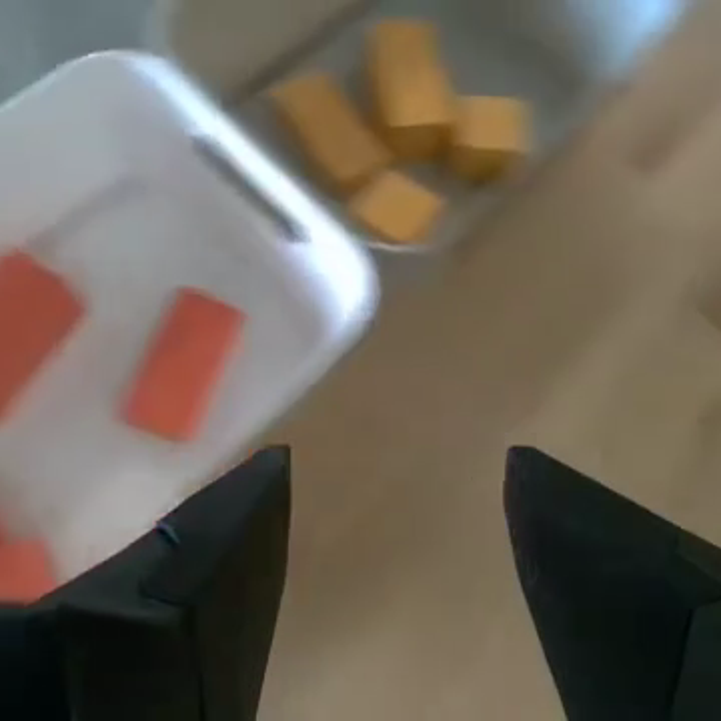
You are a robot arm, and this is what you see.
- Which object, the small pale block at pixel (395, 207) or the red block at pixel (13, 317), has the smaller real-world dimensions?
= small pale block
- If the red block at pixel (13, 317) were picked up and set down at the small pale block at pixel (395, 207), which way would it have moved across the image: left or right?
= right
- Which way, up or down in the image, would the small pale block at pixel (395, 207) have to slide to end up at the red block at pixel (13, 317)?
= down
